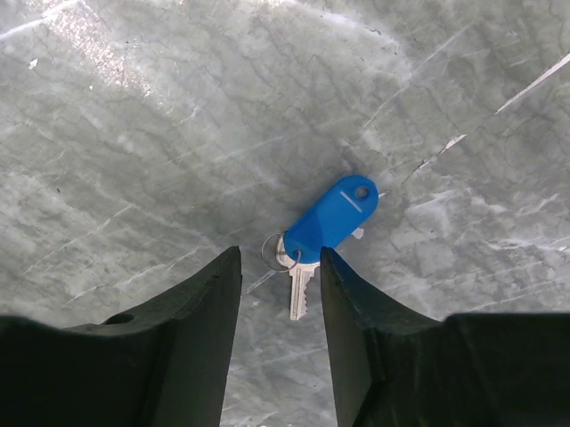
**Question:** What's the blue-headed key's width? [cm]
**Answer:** 2 centimeters.

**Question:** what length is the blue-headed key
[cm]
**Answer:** 5 centimeters.

